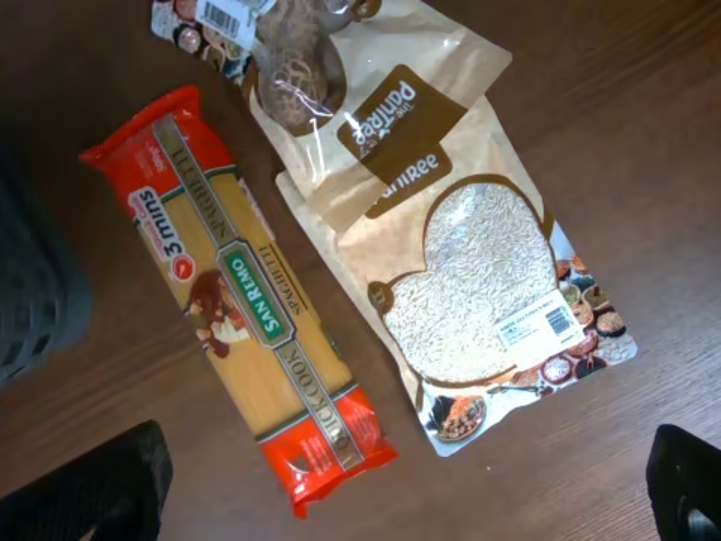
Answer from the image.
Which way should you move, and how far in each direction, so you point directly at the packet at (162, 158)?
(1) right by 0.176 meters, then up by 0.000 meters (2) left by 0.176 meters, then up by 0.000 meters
(2) left by 0.176 meters, then up by 0.000 meters

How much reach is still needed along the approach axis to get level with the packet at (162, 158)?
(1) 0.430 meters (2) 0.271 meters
(2) 0.271 meters

